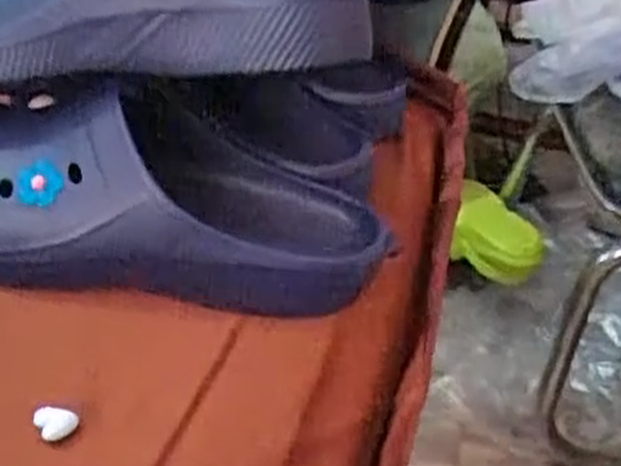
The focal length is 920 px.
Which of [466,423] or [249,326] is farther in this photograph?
[466,423]

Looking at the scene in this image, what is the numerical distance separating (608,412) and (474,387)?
7.78 inches

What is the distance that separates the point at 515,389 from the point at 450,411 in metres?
0.096

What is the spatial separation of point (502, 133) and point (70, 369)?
63.42 inches

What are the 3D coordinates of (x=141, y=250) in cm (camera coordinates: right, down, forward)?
(-9.0, 0.9, 48.4)

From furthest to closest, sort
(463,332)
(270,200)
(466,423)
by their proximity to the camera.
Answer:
1. (463,332)
2. (466,423)
3. (270,200)

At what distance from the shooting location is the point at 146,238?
18.91 inches

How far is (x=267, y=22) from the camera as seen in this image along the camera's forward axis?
0.448 metres

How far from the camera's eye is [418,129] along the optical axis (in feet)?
2.242

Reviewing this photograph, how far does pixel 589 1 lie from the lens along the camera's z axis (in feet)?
3.654

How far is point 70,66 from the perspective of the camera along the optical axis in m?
0.470

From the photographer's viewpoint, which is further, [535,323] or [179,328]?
[535,323]

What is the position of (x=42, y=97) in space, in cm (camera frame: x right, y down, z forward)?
(-15.7, -8.0, 52.7)

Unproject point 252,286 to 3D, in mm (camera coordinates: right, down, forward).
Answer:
(-32, 29, 500)

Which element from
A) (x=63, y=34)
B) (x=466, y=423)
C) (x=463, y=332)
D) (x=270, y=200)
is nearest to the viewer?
(x=63, y=34)

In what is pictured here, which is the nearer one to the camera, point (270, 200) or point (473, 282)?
point (270, 200)

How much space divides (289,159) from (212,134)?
51mm

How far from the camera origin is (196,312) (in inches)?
19.82

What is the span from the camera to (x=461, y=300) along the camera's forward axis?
1.461 meters

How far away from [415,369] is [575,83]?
0.728 meters

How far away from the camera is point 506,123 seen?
1.964 meters

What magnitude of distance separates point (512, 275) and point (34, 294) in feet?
3.357

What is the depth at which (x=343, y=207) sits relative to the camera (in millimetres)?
552
